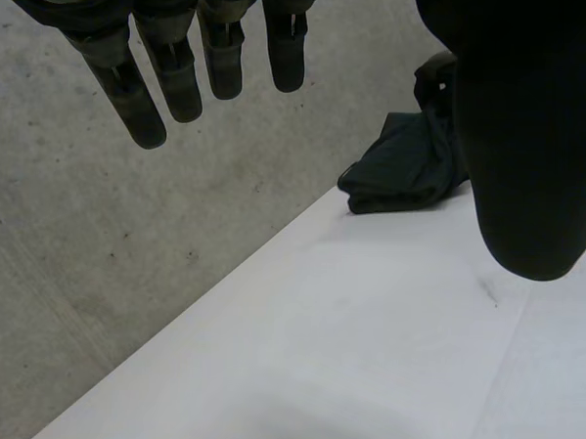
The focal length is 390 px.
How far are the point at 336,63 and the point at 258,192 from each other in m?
0.449

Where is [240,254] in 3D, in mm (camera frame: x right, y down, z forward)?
(-107, 71, 778)

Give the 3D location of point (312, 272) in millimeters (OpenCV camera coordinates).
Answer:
(29, 78, 564)

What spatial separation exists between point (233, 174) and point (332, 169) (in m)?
0.291

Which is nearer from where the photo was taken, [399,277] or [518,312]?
[518,312]

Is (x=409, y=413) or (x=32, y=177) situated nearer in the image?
(x=409, y=413)

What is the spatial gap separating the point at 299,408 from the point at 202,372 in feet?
0.569

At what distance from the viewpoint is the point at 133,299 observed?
639 mm

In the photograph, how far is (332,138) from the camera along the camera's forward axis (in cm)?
98.1

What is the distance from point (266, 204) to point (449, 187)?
39.8cm

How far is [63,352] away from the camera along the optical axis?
0.568 metres

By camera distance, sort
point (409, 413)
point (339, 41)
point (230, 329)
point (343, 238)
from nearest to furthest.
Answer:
1. point (409, 413)
2. point (230, 329)
3. point (343, 238)
4. point (339, 41)

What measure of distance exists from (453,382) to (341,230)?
39.4 cm

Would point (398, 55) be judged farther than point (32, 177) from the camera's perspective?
Yes

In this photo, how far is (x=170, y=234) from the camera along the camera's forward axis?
689 millimetres

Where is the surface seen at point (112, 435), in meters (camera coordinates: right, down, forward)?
(-0.206, 0.247, 0.434)

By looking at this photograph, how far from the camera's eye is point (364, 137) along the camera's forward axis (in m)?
1.067

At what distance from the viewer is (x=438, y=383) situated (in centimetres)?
28.8

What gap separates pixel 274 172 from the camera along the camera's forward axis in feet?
2.797

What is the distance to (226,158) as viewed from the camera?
0.778 metres

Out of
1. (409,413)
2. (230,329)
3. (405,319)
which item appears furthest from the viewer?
(230,329)

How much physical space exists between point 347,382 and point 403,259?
19.2cm

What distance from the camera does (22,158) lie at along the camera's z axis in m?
0.558
